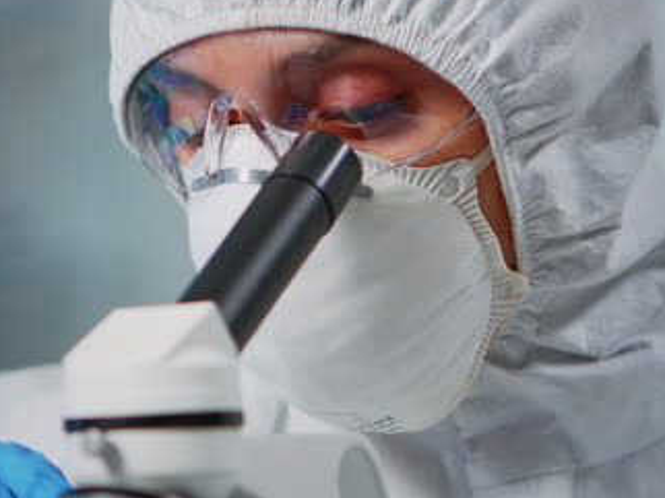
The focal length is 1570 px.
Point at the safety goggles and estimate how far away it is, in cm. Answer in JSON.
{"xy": [290, 100], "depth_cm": 57.9}
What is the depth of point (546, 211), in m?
0.60
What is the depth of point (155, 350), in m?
0.43
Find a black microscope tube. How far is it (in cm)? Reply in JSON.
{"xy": [277, 232], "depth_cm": 47.9}
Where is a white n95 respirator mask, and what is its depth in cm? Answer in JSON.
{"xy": [368, 286], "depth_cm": 57.0}
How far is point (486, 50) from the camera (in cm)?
57.1
